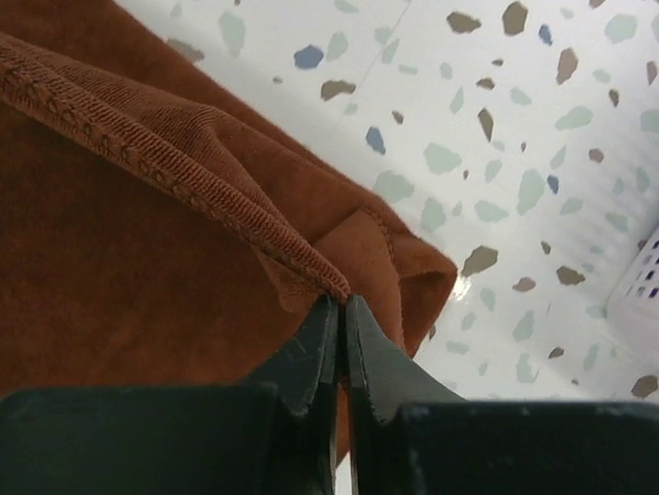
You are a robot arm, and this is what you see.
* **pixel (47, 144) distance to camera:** 0.242 metres.
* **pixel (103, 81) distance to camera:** 0.215 metres.
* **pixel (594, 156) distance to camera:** 0.277 metres.
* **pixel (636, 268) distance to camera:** 0.272 metres.
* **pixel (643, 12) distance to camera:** 0.271 metres.
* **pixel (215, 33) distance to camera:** 0.250 metres.
